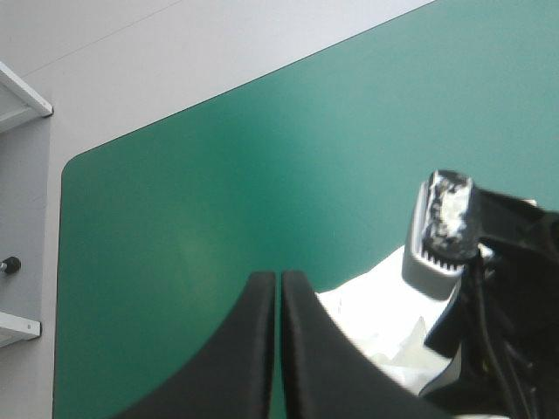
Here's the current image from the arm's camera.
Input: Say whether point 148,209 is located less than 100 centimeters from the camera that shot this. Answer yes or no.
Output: yes
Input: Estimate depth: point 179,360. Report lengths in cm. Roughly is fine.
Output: 50 centimeters
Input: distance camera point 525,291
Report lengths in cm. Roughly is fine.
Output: 21 centimeters
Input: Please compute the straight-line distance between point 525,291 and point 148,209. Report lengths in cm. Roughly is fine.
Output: 52 centimeters
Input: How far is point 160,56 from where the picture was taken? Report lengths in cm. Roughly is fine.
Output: 211 centimeters
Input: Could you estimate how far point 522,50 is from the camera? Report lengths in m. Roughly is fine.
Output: 0.55 meters
